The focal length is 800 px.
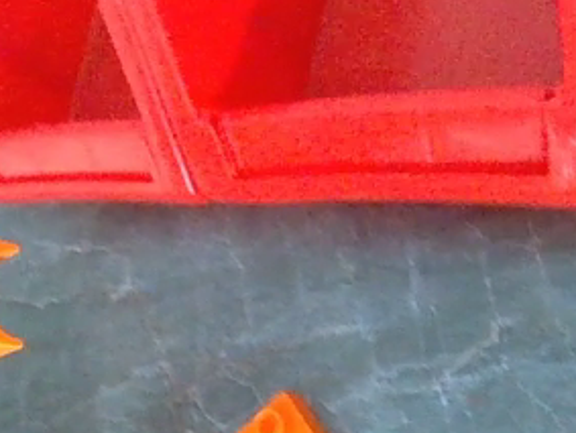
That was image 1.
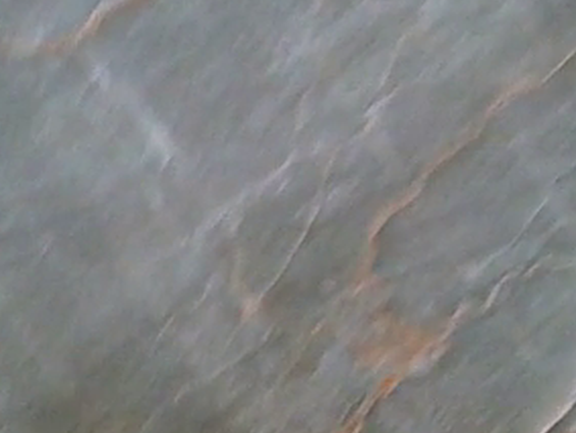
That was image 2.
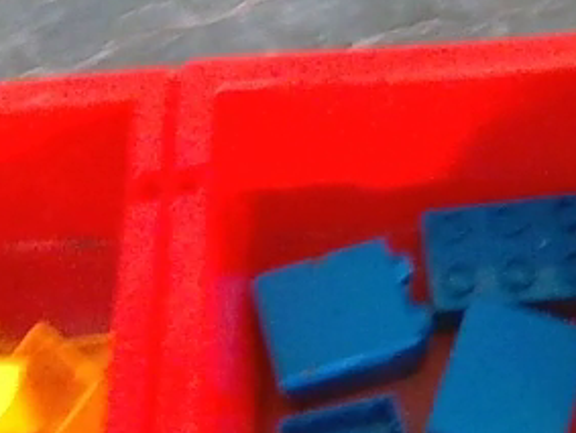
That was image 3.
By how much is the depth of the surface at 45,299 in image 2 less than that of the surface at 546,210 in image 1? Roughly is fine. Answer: 4 inches
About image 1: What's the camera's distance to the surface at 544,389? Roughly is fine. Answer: 8 inches
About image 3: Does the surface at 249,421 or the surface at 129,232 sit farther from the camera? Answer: The surface at 249,421
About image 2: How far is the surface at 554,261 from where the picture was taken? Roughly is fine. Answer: 5 inches
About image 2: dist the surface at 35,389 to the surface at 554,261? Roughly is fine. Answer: 3 inches
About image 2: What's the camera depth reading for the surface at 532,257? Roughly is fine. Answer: 5 inches
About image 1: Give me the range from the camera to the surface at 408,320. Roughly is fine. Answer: 9 inches
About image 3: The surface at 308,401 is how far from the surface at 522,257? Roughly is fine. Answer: 3 inches
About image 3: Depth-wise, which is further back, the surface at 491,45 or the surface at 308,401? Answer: The surface at 308,401
